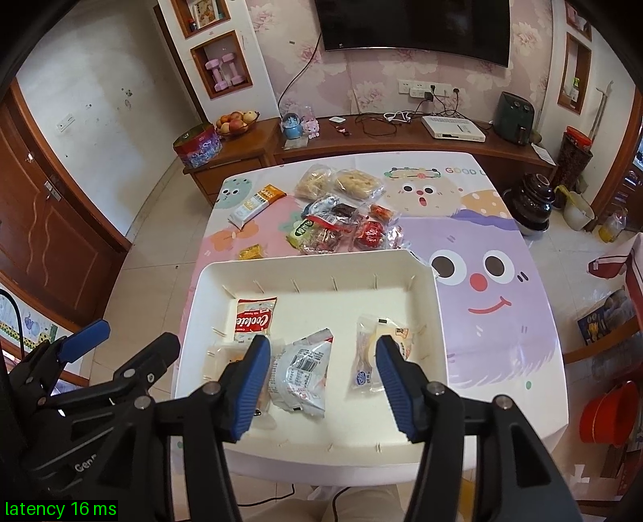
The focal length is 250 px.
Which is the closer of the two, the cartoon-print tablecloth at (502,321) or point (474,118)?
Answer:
the cartoon-print tablecloth at (502,321)
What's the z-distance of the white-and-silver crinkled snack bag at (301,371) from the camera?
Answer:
around 26.4 cm
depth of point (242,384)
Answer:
around 8.0 cm
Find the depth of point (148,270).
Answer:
around 142.1 cm
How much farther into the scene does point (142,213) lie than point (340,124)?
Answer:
around 52.6 cm
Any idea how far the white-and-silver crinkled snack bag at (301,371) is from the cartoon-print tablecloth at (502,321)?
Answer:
around 30.0 cm
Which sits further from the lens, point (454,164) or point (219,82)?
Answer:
point (219,82)
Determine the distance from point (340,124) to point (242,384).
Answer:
around 147.6 cm
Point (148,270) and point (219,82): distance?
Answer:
around 133.0 cm
